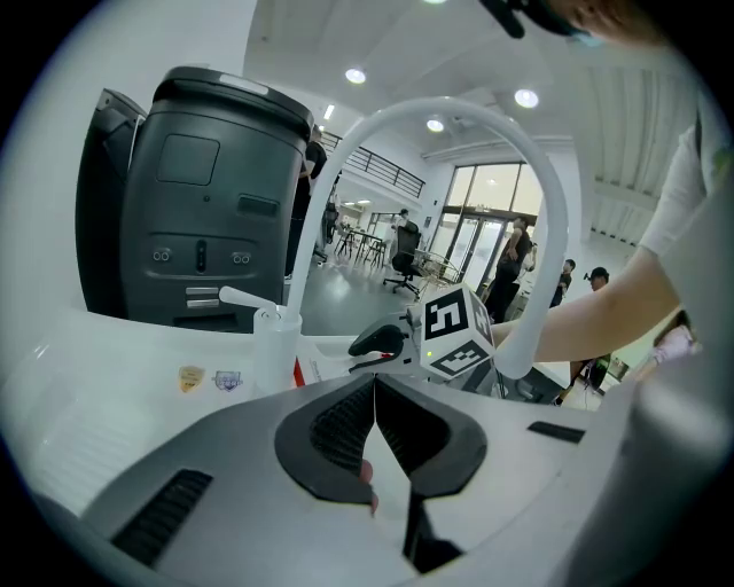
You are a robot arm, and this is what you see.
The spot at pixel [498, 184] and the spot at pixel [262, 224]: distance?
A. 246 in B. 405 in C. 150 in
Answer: A. 246 in
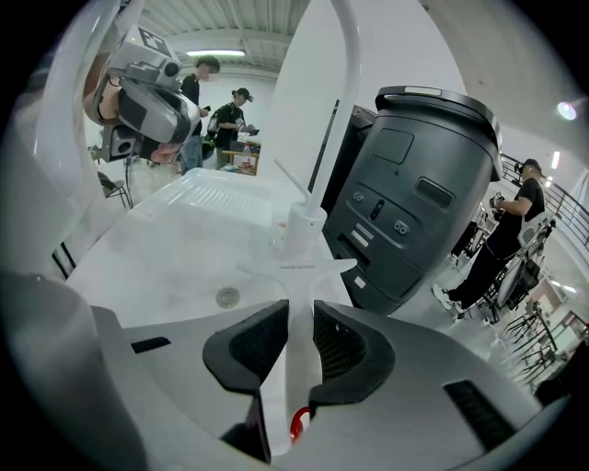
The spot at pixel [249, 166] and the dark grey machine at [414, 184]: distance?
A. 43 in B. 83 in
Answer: A. 43 in
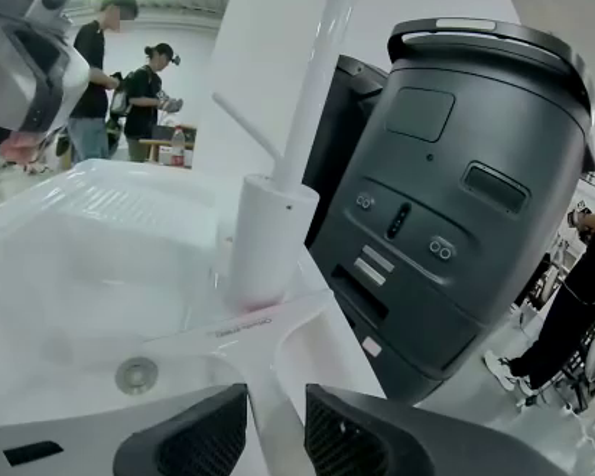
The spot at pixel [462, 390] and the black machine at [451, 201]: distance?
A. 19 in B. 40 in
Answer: B. 40 in
